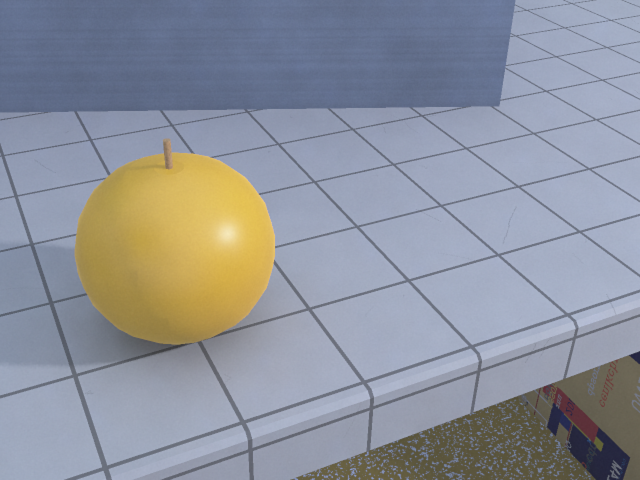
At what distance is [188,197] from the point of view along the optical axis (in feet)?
0.85

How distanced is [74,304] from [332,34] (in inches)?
8.47

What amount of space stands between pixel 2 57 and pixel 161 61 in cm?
8.5

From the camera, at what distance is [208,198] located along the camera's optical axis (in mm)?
260

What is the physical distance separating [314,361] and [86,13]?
0.25m

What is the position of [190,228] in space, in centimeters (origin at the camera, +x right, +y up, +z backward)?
(-4.1, 0.4, -25.4)

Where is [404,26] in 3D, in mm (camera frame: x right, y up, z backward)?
(46, 117, -441)

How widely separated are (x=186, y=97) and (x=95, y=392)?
22.7 centimetres

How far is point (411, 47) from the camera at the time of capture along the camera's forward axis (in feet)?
1.47

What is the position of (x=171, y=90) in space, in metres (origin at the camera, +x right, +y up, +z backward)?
(-0.083, 0.084, -0.452)

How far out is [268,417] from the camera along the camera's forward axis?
0.26 m

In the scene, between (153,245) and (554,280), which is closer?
(153,245)

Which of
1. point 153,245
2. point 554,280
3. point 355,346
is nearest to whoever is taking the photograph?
point 153,245

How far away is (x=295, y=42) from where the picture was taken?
44.2cm

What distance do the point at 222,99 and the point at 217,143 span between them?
43 millimetres

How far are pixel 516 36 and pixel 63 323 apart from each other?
401 millimetres

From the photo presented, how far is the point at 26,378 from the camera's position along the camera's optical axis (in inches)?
10.83

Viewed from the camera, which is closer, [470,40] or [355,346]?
[355,346]

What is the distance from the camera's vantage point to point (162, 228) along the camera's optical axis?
252 millimetres

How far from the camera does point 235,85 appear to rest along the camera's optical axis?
453 mm

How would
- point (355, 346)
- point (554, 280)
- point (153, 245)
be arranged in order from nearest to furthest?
point (153, 245), point (355, 346), point (554, 280)

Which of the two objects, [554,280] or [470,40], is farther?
[470,40]

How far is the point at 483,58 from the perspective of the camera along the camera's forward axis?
1.491 feet
